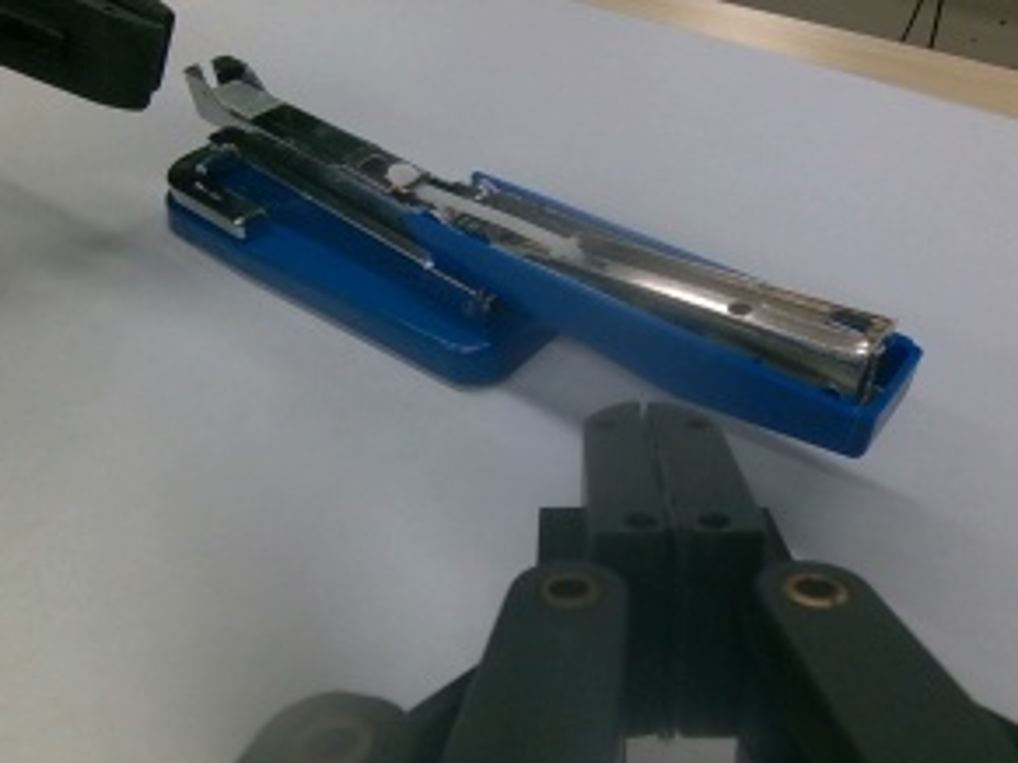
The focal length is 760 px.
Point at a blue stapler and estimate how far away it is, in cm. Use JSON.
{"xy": [460, 271], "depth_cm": 17.7}
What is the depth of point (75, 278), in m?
0.215
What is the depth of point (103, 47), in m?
0.183
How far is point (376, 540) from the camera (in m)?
0.153
